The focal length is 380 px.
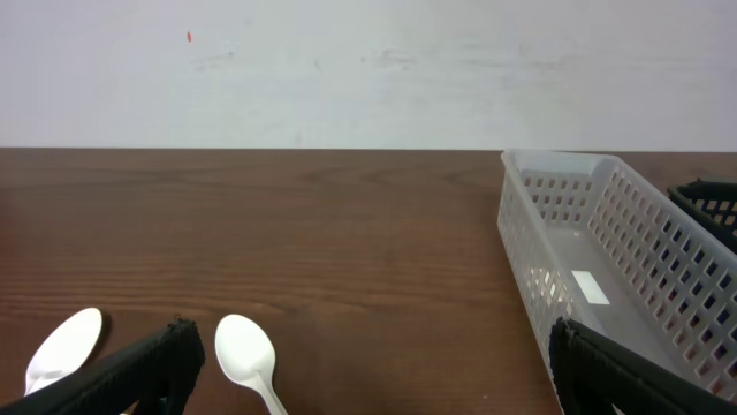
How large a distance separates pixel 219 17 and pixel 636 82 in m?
0.63

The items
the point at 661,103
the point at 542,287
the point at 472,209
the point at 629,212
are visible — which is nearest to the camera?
the point at 542,287

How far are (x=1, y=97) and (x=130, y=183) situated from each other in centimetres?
25.4

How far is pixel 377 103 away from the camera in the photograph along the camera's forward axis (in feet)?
1.88

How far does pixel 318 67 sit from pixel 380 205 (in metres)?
0.23

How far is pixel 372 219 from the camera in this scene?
44.3cm

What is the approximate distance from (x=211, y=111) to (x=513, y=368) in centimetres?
52.6

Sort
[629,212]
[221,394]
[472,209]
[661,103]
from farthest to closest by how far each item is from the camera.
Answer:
[661,103] > [472,209] > [629,212] > [221,394]

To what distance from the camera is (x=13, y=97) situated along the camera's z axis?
1.766ft

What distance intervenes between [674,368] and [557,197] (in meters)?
0.19

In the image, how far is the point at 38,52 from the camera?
1.674ft

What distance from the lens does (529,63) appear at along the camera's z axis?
557 mm

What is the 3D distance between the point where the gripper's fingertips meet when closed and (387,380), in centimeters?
19.6

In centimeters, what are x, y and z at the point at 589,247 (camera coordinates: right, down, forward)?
(23.9, 4.3, 41.0)

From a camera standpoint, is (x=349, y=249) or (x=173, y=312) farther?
(x=349, y=249)

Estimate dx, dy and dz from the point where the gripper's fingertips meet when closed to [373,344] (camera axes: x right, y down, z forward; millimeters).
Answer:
(2, 73, 200)

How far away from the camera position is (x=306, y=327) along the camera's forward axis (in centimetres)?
30.6

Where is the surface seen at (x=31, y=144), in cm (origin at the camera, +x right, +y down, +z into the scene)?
(-53.0, -9.9, 57.6)

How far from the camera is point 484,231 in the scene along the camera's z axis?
0.43m

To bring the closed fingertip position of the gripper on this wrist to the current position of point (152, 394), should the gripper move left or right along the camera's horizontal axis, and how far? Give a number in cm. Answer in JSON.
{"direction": "left", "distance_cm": 4.6}

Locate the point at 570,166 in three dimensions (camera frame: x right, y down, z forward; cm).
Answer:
(21.3, -4.5, 39.9)

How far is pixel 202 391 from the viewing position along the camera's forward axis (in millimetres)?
256

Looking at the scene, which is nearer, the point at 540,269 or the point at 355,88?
the point at 540,269

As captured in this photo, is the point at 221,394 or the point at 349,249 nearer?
the point at 221,394

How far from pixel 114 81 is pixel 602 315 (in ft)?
2.21

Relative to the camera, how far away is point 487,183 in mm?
531

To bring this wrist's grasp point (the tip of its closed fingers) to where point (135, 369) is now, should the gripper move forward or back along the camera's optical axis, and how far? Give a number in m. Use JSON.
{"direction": "back", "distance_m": 0.025}
